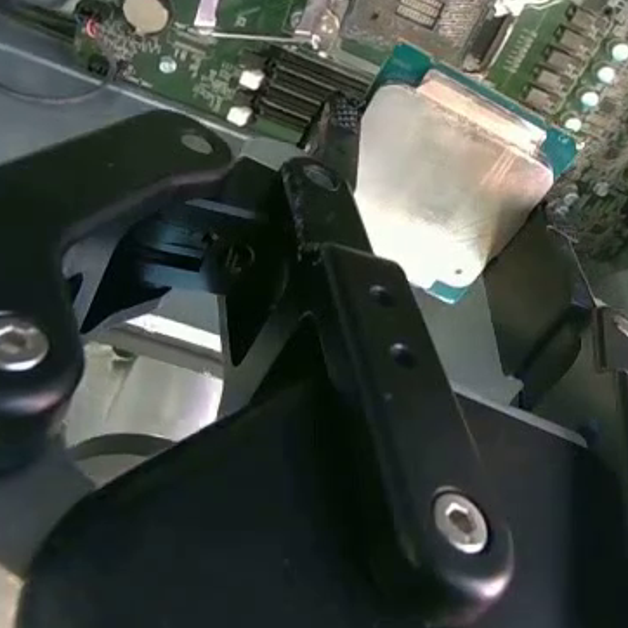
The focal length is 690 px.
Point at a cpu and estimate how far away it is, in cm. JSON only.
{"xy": [444, 184], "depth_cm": 14.6}
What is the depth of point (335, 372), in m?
0.08
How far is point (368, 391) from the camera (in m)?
0.07
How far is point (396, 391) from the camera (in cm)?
7.2
